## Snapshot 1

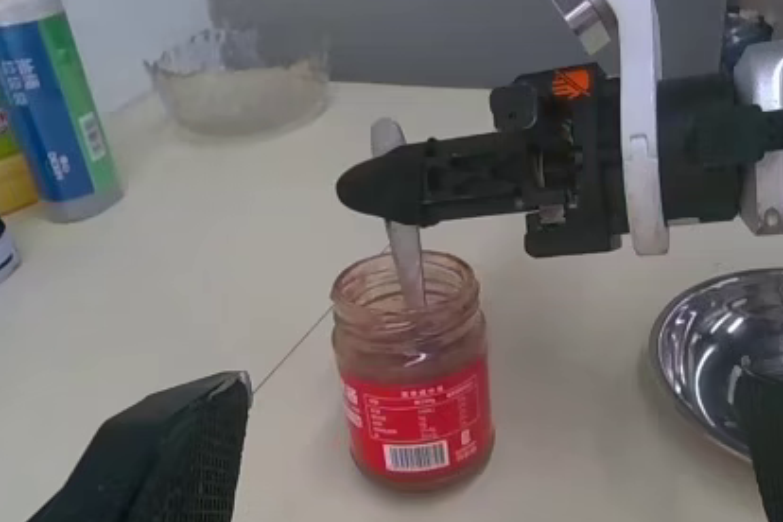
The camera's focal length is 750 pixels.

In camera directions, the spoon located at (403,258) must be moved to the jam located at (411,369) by 0.003 metres right, 0.038 metres down and 0.014 metres back.
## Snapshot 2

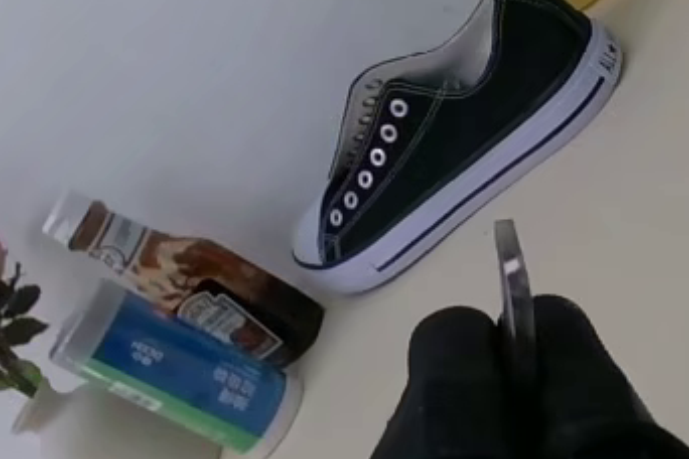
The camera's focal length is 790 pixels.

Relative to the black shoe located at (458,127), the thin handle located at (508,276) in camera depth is closer.
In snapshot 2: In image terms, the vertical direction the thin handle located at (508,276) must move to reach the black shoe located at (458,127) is up.
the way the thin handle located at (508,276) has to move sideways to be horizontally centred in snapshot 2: left.
